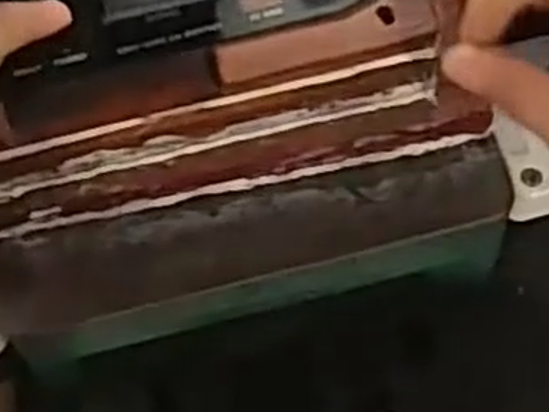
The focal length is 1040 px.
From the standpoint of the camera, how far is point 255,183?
38.7 cm

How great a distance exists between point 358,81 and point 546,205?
0.310 ft

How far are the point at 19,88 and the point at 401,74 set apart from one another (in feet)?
0.430

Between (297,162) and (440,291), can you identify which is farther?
(440,291)

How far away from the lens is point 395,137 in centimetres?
38.2

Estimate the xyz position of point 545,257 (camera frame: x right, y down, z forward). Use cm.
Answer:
(11.4, 2.2, 44.0)

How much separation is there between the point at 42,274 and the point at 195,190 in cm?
6.4

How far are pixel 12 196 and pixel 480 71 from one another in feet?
0.560

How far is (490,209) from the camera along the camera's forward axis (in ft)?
1.253

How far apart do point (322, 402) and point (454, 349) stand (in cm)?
6.1

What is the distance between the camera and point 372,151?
38.6 cm

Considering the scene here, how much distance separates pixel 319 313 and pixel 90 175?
10.3 cm

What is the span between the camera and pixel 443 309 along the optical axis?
1.377ft

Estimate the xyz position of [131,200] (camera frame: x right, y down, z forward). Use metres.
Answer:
(-0.053, -0.002, 0.385)

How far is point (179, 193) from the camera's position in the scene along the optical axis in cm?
38.8

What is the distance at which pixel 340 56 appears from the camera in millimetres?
352

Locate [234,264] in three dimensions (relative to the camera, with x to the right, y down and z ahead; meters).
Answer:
(-0.015, 0.021, 0.379)

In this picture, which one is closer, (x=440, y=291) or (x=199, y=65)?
(x=199, y=65)

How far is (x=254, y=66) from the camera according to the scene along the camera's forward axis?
35.2 cm

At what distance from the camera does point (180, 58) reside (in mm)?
358
